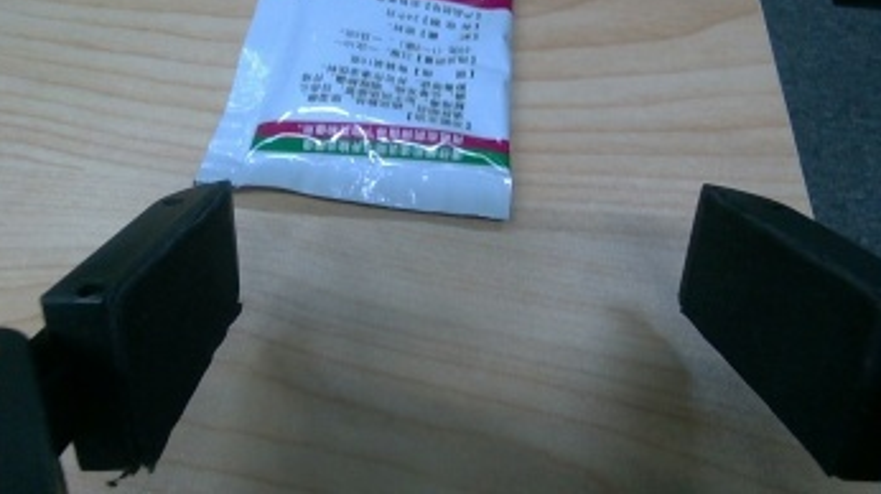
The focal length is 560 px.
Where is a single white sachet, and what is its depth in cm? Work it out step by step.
Position in the image: (375, 75)
Opposite edges: (239, 57), (509, 93)
Apparent size = sqrt((509 - 239)**2 + (93 - 57)**2) = 272 px
Actual size ~ 7.0 cm
Distance from the camera = focal length * actual size / apparent size = 560 * 7.0 / 272 = 14.4 cm
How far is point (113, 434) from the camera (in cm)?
6.4
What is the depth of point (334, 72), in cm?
13.5
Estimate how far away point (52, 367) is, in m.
0.061
